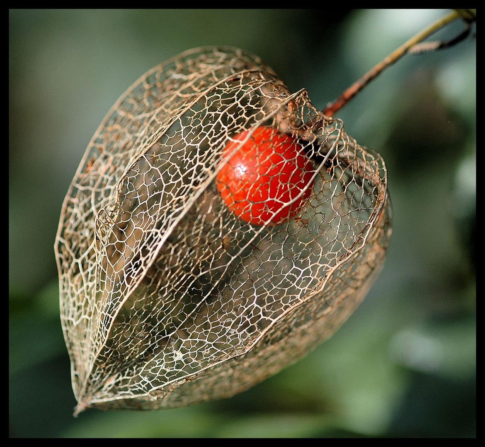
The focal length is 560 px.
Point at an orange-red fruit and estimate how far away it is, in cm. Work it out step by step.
Location: (264, 177)
Edges: (250, 222), (277, 130)
Apparent size = sqrt((277 - 250)^2 + (222 - 130)^2) = 96 px
True size ≈ 1.2 cm
Depth = focal length * true size / apparent size = 560 * 1.2 / 96 = 7.0 cm
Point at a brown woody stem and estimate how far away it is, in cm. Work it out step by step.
Location: (386, 64)
Edges: (323, 112), (454, 10)
Apparent size = sqrt((454 - 323)^2 + (112 - 10)^2) = 166 px
True size ≈ 2.6 cm
Depth = focal length * true size / apparent size = 560 * 2.6 / 166 = 8.8 cm
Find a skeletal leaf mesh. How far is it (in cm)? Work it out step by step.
Location: (195, 251)
Edges: (105, 408), (299, 91)
Apparent size = sqrt((299 - 105)^2 + (408 - 91)^2) = 372 px
True size ≈ 4.9 cm
Depth = focal length * true size / apparent size = 560 * 4.9 / 372 = 7.4 cm
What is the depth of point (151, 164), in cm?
7.6
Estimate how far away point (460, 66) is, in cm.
10.5
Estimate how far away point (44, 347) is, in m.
0.111
